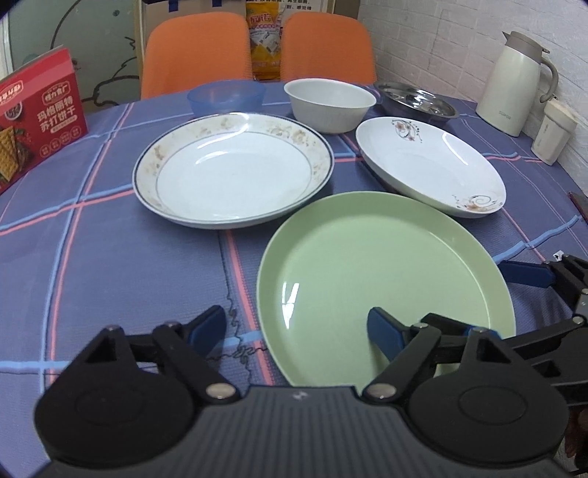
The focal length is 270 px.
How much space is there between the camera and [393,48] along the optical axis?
885 mm

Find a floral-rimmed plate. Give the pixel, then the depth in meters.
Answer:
[232, 169], 0.244 meters

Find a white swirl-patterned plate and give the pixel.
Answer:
(430,162)

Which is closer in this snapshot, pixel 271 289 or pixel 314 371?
pixel 314 371

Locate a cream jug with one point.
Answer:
(515, 85)

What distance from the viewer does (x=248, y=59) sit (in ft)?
2.27

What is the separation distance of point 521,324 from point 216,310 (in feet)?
0.74

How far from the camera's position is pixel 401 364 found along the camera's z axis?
0.07m

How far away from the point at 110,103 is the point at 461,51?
1572 millimetres

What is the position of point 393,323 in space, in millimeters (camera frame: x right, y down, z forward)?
(42, 37, 119)

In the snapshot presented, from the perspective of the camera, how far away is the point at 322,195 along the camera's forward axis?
23.6 cm

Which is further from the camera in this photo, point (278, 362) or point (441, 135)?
point (441, 135)

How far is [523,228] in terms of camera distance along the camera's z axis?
9.61 inches

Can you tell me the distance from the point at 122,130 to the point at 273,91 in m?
0.25

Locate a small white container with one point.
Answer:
(553,132)

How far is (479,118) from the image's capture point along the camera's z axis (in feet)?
1.63

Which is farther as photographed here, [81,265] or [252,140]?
[252,140]

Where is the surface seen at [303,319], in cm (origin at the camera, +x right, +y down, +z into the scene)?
(0.0, 4.5, 15.8)

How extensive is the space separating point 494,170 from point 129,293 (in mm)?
377

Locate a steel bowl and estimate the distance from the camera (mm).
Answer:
[419, 101], 386 mm

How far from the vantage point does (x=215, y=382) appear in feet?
0.20

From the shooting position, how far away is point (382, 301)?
17.0 cm

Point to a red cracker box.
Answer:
(37, 118)
